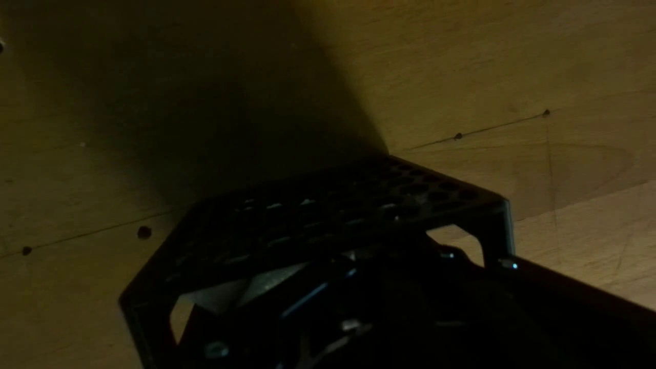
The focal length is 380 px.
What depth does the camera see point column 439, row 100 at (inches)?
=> 10.2 in.
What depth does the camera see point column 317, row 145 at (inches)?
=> 9.9 in.
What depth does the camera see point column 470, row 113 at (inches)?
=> 10.4 in.
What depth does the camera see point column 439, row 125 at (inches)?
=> 10.4 in.
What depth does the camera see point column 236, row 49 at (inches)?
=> 9.1 in.
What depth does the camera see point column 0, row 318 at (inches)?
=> 9.6 in.
